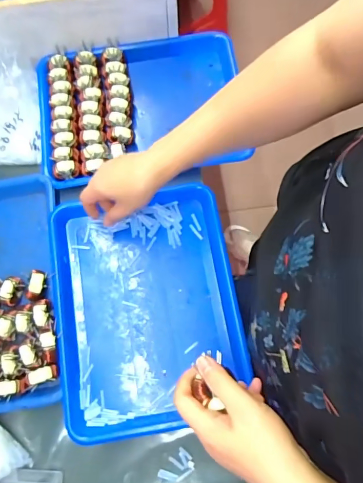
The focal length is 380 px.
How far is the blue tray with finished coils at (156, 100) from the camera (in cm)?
62.9
